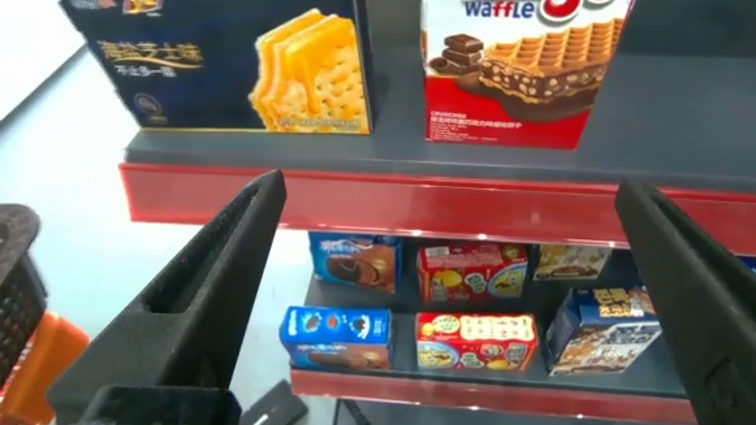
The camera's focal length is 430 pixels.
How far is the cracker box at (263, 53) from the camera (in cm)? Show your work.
Real size ≈ 15.9 cm
Opposite edges: (95, 53), (362, 53)
Apparent size = 362 − 95 = 267 px
Depth = focal length × real size / apparent size = 430 × 15.9 / 267 = 25.6 cm
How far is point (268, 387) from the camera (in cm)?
105.2
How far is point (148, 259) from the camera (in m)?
1.29
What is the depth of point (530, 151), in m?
0.27
